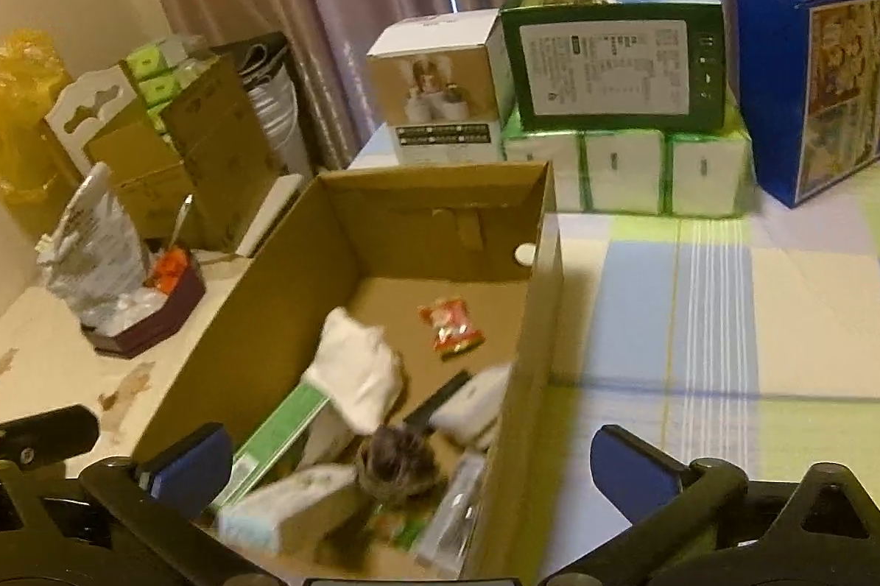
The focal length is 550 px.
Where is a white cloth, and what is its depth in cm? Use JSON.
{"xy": [353, 370], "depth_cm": 42.7}
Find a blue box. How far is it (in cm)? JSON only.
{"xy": [828, 41], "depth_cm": 36.3}
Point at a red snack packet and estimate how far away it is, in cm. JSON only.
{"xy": [456, 333], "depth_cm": 46.6}
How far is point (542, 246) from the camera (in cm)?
35.9
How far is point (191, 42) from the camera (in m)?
1.289
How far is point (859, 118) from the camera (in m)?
0.436
